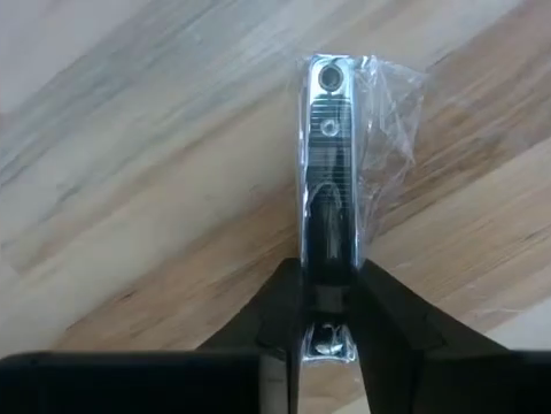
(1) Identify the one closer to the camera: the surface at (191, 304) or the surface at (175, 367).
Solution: the surface at (175, 367)
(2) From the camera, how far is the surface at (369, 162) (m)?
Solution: 0.112m
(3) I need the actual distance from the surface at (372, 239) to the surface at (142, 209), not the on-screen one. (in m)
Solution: 0.073m
